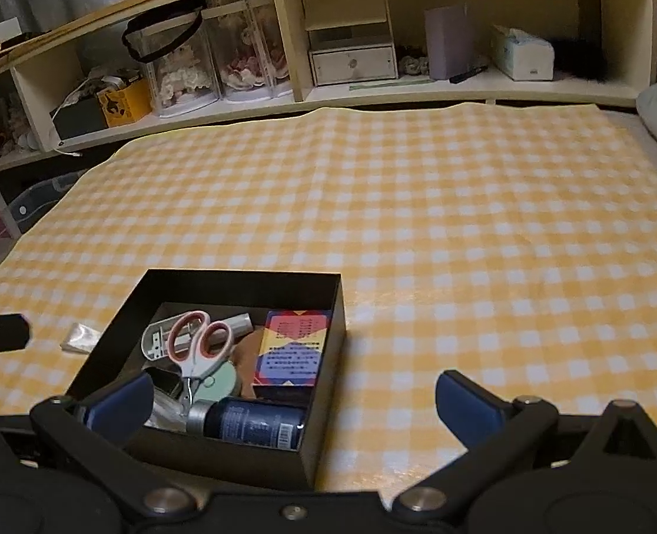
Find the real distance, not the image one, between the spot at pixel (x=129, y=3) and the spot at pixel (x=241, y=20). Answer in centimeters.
About 23.6 cm
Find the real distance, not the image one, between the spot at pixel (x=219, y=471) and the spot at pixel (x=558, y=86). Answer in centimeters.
About 83.3 cm
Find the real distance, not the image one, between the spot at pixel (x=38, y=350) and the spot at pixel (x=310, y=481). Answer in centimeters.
About 36.2 cm
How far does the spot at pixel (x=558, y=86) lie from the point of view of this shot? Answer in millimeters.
About 707 mm
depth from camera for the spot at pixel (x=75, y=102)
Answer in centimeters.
About 91.0 cm
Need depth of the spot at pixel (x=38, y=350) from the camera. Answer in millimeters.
About 426 mm
